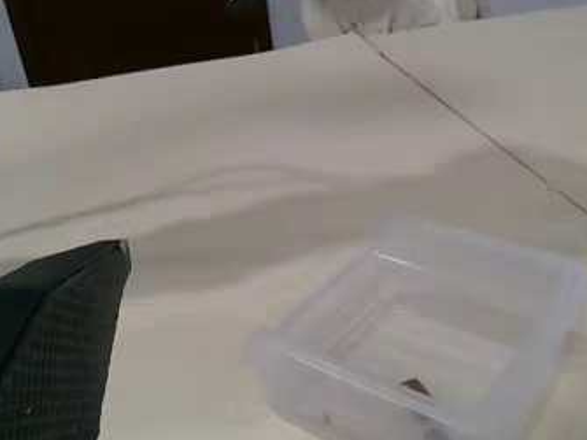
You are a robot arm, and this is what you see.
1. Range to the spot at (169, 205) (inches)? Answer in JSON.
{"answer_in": 17.3}
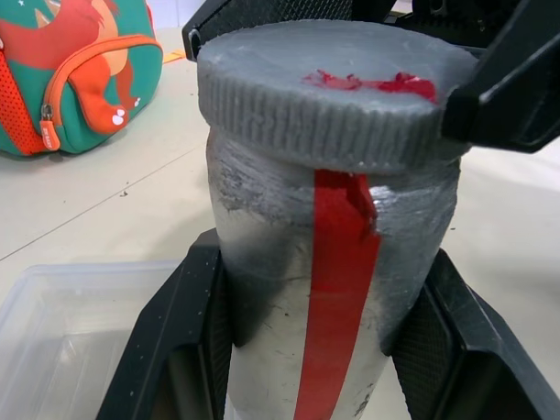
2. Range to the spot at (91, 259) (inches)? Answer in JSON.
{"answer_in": 9.7}
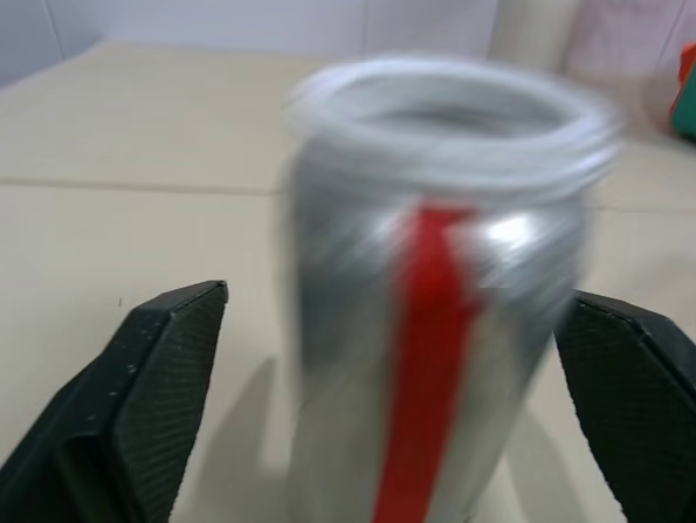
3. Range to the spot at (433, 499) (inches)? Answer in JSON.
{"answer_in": 3.0}
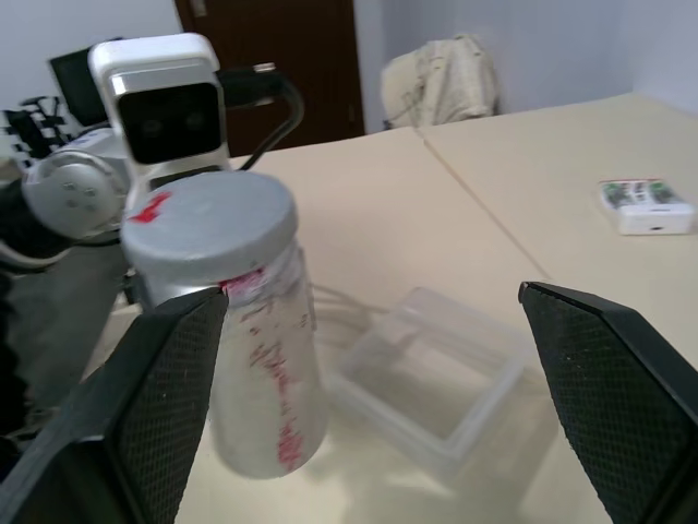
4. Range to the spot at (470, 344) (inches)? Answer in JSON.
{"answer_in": 12.6}
